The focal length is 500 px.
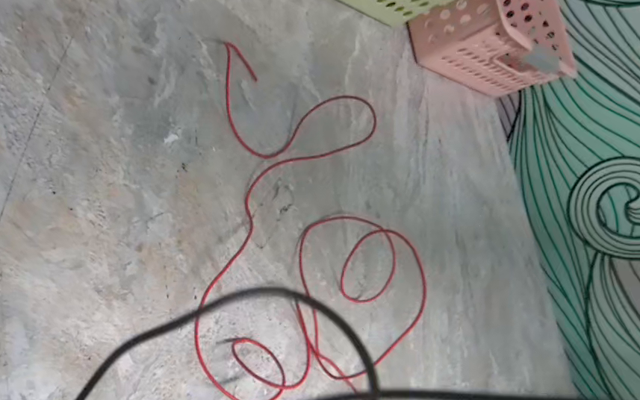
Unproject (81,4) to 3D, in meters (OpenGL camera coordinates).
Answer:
(-0.128, 0.099, -0.252)

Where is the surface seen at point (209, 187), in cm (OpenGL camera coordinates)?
(-6.6, 0.6, -29.1)

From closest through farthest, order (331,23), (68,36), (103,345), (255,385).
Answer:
(103,345), (68,36), (255,385), (331,23)

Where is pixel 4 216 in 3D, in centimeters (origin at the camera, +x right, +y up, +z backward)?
(-13.4, -0.6, -18.9)

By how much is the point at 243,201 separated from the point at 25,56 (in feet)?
0.48

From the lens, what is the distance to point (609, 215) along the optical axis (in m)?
0.73

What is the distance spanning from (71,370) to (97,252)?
53 mm

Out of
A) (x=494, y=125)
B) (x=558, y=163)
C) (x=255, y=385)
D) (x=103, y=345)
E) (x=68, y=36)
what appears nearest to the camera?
(x=103, y=345)

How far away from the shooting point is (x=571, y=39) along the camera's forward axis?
0.75m

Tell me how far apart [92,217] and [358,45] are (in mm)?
323

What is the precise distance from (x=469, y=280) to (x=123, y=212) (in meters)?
0.38

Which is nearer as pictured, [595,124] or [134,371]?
[134,371]

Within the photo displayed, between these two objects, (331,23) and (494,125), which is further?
(494,125)

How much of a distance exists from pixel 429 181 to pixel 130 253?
13.49 inches

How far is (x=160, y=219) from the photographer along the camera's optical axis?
25.7cm

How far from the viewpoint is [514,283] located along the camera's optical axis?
61.4 cm

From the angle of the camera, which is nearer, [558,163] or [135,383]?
[135,383]

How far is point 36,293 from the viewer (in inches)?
7.55

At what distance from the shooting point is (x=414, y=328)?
0.43m

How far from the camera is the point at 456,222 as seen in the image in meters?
0.54

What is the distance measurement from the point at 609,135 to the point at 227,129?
1.855 feet

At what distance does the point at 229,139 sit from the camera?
31.7cm

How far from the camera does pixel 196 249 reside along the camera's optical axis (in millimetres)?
271
